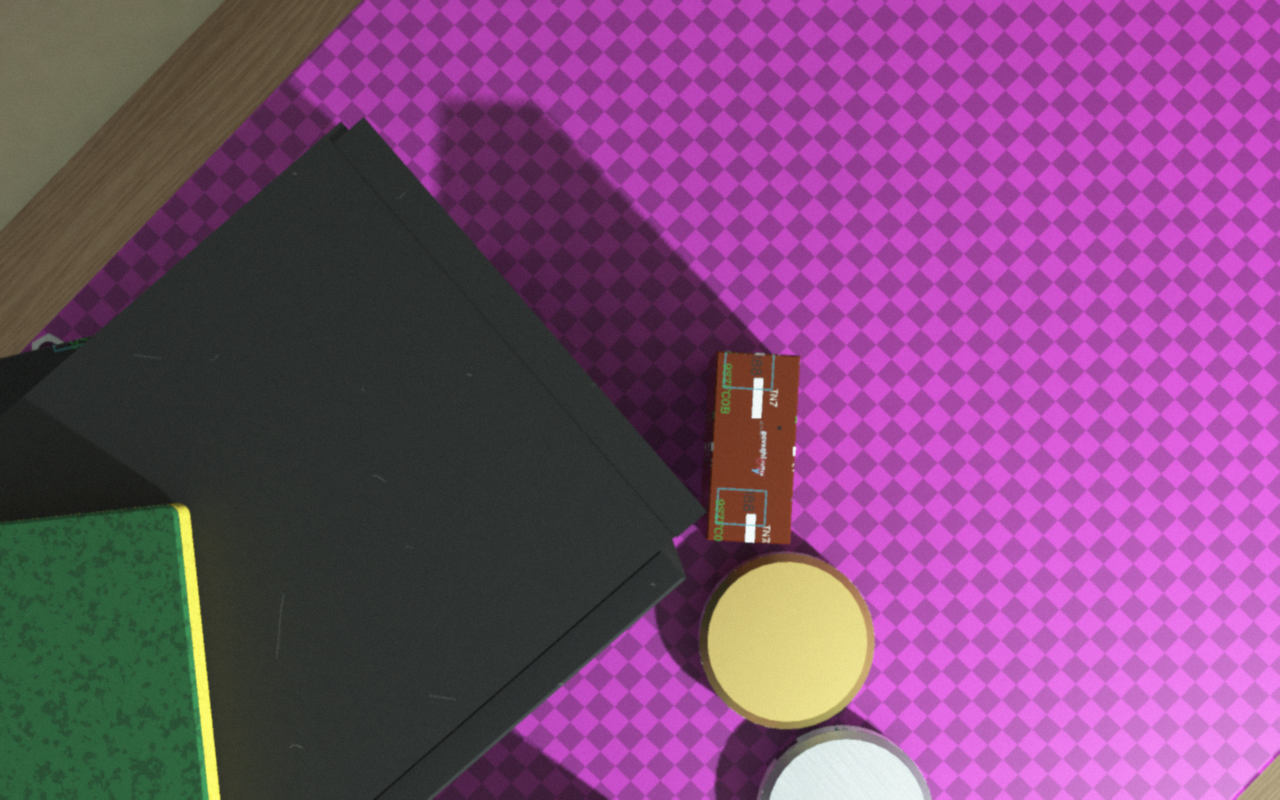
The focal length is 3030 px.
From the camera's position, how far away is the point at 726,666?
1.465 metres

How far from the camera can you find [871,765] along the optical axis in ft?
4.802

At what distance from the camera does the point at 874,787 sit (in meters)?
1.464

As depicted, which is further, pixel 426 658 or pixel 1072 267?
pixel 1072 267

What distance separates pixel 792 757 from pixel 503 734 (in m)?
0.568

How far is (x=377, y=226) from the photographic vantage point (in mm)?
901

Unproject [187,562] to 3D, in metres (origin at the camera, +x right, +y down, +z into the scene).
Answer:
(-0.132, 0.047, 0.884)

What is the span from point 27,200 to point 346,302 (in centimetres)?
159.4

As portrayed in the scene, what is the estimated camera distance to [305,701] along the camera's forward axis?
89.9cm

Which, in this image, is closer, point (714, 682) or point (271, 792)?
point (271, 792)

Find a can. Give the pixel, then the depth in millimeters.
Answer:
(786,640), 1465 millimeters

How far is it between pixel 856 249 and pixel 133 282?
358 mm

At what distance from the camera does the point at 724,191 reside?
4.932ft

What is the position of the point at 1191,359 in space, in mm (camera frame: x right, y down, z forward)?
(273, -20, 1502)

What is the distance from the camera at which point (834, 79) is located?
1504mm

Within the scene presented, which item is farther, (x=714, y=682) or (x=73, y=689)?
(x=714, y=682)

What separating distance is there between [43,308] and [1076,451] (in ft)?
3.858

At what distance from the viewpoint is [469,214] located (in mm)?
1503
